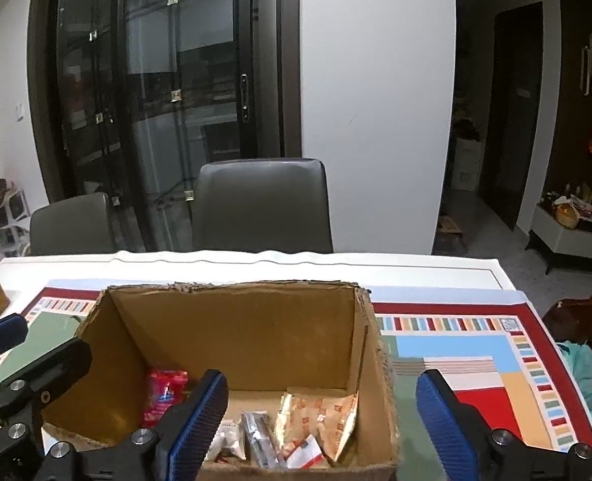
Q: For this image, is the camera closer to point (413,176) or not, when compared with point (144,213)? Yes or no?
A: yes
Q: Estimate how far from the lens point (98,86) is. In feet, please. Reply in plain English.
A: Maybe 4 ft.
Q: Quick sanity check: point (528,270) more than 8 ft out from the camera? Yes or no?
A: no
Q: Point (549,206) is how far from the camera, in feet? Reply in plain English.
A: Its depth is about 5 ft.
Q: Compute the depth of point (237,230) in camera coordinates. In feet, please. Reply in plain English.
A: Roughly 3 ft.
